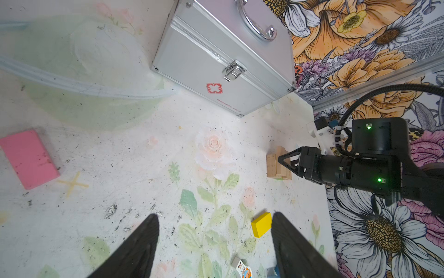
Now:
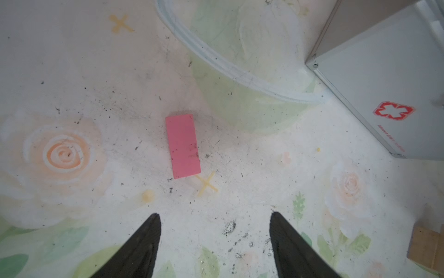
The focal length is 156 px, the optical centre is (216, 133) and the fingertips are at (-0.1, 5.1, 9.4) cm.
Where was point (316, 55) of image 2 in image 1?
[153, 61]
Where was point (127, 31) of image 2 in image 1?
out of view
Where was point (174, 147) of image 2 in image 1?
[18, 162]
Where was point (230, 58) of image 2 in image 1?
[71, 76]
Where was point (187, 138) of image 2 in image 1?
[32, 150]
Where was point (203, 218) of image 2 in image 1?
[78, 213]
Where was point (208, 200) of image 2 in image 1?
[80, 196]
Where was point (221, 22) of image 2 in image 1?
[52, 48]
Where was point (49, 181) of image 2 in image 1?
out of view
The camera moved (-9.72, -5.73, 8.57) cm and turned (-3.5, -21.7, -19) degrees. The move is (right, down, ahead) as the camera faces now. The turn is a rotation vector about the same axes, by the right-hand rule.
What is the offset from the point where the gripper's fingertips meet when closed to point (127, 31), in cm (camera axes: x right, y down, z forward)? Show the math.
Same point in image 1: out of view, so can't triangulate
Estimated depth ~ 16.5 cm
Right of the camera ~ -9.4 cm
Down from the camera ~ -10.1 cm
Offset = (right, down, depth) - fingertips = (-9.4, -10.1, 16.5) - (-0.1, 5.1, 9.4) = (-9.3, -15.2, 7.1) cm
If I closed now, would that point be between the fingertips? no
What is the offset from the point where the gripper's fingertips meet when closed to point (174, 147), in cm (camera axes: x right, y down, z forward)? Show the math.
Same point in image 1: (18, 162)
Lens distortion: small
Without the rotation = (18, 162) rotated by (3.5, 21.7, 19) degrees = (127, 106)
Parallax in x = 127 - 174 = -47 px
Pixels from centre = 127 - 216 = -89 px
Depth = (focal length * move right - pixels from centre * move ahead) / parallax = (156 * (-9.72) - (-89) * 8.57) / (-47) = (-1516.32 - (-762.73)) / (-47) = -753.59 / (-47) = 16.0 cm
Right of the camera = (x - centre x) * depth / focal length = (174 - 216) * 16.0 / 156 = -4.3 cm
Down from the camera = (y - centre y) * depth / focal length = (147 - 133) * 16.0 / 156 = 1.4 cm
Offset = (right, down, depth) - fingertips = (-4.3, 1.4, 16.0) - (-0.1, 5.1, 9.4) = (-4.2, -3.7, 6.6) cm
If I closed now, would that point be between the fingertips? no
